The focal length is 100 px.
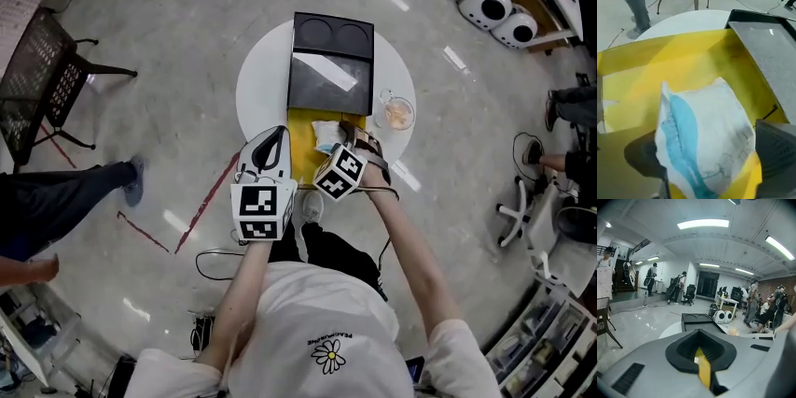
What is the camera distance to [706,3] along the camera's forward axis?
3.928 ft

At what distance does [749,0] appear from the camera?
1.326 meters

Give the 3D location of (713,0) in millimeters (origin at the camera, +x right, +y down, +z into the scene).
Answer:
(228, -1678, 1258)

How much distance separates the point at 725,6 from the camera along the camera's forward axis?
1.246 metres

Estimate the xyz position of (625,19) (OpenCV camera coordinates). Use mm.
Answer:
(-935, -887, 943)

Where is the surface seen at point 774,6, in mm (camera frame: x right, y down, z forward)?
(1609, -1895, 1205)

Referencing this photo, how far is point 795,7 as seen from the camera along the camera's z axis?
143.7cm

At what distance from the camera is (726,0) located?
1.314 m

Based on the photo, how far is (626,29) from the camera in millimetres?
908

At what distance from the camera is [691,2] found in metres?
1.168

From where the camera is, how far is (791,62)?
3.93 inches

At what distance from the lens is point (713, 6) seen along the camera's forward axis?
3.945ft
